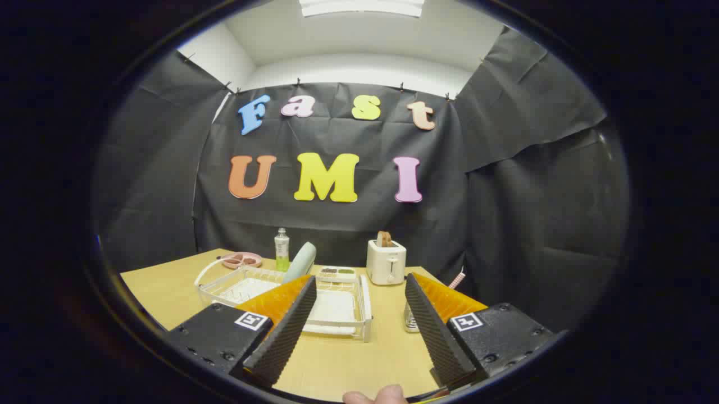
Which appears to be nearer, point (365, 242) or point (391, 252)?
point (391, 252)

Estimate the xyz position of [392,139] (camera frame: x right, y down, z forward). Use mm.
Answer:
(171, -479, 1045)

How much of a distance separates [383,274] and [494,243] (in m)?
0.615

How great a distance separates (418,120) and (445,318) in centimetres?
130.6

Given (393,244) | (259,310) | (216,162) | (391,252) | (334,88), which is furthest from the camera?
(334,88)

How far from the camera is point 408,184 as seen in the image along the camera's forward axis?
1.038 meters

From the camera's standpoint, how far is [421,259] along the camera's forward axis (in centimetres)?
101.9

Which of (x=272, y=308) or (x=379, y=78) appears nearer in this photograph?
(x=272, y=308)

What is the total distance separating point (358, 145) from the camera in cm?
101.2

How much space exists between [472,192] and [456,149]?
0.359 meters

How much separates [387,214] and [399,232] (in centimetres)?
14.2

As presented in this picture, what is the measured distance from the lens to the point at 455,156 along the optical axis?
3.487 feet

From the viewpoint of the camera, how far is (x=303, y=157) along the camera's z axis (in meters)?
0.952

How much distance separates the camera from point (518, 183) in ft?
1.934

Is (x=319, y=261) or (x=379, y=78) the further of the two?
(x=379, y=78)

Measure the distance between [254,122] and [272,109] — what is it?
0.158 m

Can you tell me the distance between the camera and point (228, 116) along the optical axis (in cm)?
84.7

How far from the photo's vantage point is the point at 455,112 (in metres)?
1.073

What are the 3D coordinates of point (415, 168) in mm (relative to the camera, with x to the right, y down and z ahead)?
(313, -275, 1056)

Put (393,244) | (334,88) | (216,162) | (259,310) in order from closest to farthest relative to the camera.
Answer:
(259,310)
(393,244)
(216,162)
(334,88)

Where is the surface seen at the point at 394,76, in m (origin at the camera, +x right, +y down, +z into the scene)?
(0.241, -1.210, 1.064)

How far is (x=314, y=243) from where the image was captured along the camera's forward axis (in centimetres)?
92.9

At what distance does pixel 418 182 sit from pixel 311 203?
0.637 meters
